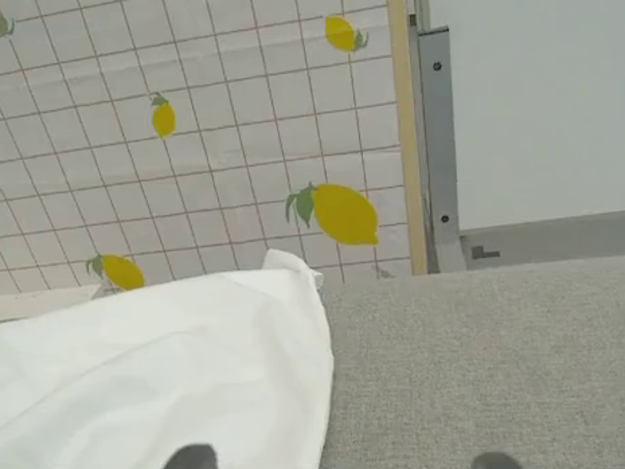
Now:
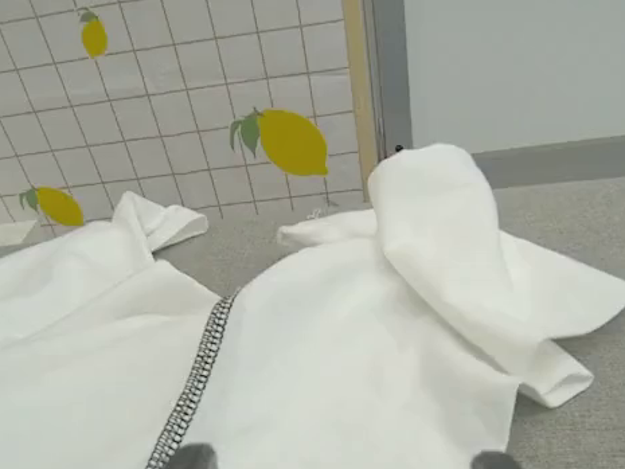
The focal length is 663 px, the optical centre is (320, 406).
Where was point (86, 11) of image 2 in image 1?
[158, 95]
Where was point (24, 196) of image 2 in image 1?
[91, 263]
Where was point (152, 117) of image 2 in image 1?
[213, 191]
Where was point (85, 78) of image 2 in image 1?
[153, 155]
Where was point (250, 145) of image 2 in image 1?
[304, 217]
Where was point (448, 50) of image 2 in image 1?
[493, 127]
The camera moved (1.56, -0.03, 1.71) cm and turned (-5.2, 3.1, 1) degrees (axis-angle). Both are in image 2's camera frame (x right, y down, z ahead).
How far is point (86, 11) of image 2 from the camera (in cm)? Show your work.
Match in image 1: (158, 95)
Lens distortion: too large to triangulate
Estimated depth ≈ 73.5 cm
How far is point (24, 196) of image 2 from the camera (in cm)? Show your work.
Match in image 1: (91, 263)
Lens distortion: small
Corrected for the turn = (91, 263) rotated by (5.2, -3.1, -1) degrees = (41, 199)
Disparity in x = 41 - 24 = 17 px
Pixels from centre = 41 - 320 = -279 px
Depth = (focal length × move right - pixels from centre × move ahead) / disparity = (663 × 1.56 - (-279) × 1.71) / 17 = (1034.28 - (-477.09)) / 17 = 1511.37 / 17 = 88.9 cm
